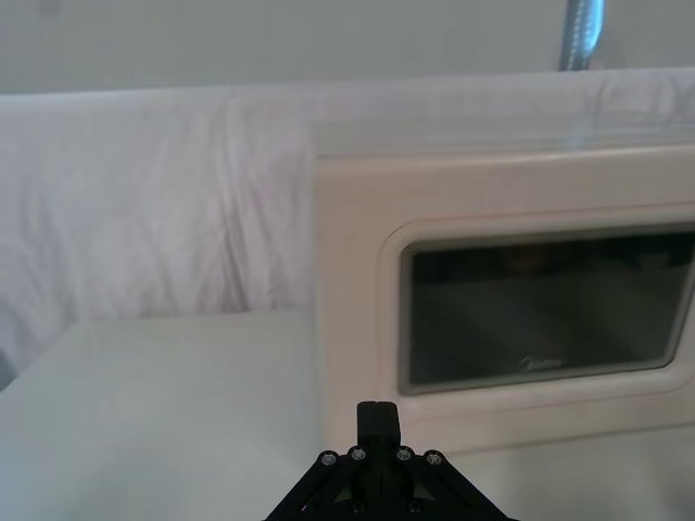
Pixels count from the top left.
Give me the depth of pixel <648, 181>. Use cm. Roughly 27.8 centimeters.
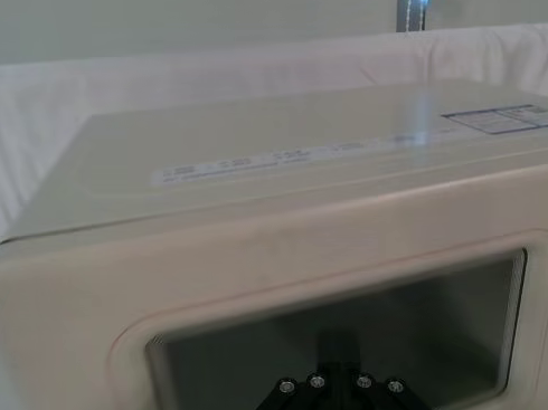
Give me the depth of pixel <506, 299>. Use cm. Roughly 27.8 centimeters.
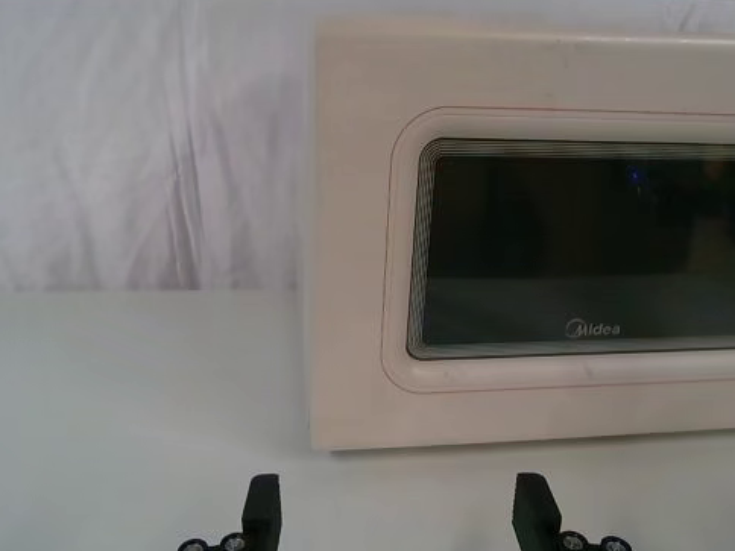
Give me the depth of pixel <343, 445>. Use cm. Roughly 35.3 centimeters.
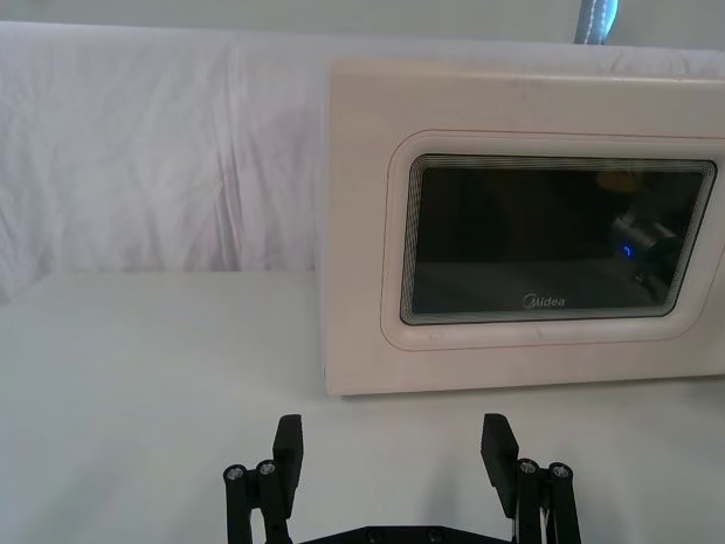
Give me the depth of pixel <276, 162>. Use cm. Roughly 64.6 centimeters.
